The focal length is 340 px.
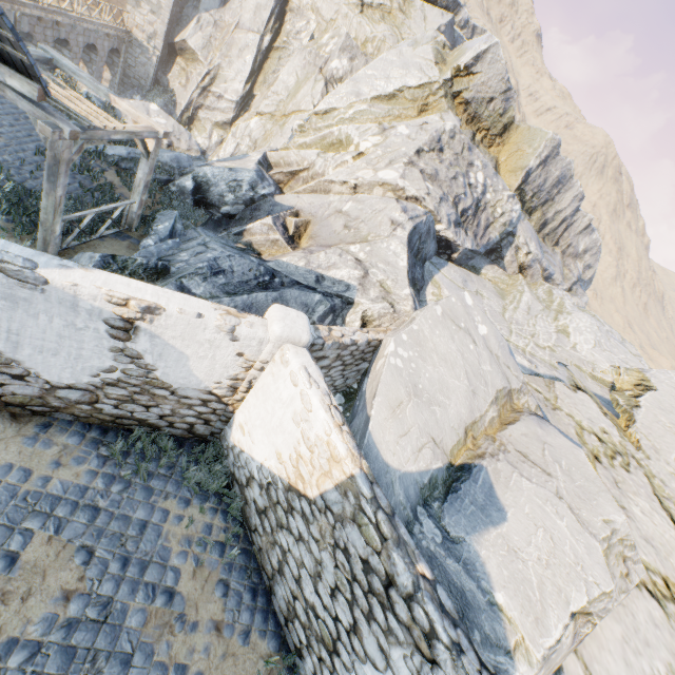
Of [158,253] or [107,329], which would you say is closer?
[107,329]

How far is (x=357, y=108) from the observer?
64.7 feet

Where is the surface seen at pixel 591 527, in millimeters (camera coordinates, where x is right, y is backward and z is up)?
(3673, -4887, -2756)

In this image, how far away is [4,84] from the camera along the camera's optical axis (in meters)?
5.87

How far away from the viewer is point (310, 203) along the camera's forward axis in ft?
41.0

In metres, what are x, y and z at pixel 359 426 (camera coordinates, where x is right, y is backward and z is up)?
(0.40, -6.18, -1.63)

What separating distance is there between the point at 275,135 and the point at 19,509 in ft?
76.9

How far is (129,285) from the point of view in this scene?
442 centimetres

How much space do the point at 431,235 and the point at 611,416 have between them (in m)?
8.03

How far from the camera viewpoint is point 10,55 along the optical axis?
17.0 feet

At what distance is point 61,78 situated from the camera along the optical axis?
14.3 metres

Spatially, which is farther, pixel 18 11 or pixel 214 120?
pixel 214 120

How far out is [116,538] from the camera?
16.2ft

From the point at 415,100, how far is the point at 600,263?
45290mm

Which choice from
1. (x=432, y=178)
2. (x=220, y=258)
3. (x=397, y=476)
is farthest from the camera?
(x=432, y=178)

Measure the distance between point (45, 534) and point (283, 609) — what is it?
3.55 metres

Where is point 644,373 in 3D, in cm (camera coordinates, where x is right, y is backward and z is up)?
(1020, -1120, -121)

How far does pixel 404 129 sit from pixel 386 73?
936cm

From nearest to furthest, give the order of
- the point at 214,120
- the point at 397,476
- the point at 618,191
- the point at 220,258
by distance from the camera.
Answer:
1. the point at 397,476
2. the point at 220,258
3. the point at 214,120
4. the point at 618,191

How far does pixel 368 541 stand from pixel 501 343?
19.5ft

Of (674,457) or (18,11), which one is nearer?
(674,457)

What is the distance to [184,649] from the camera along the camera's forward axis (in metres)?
4.52

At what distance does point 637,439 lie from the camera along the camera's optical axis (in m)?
8.52
